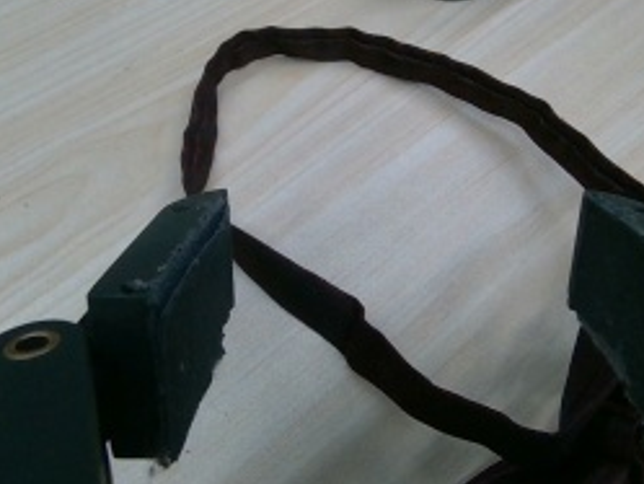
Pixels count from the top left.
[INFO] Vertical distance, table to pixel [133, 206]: 0 millimetres.
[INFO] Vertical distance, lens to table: 153 millimetres.
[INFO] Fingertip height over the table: 52 millimetres.
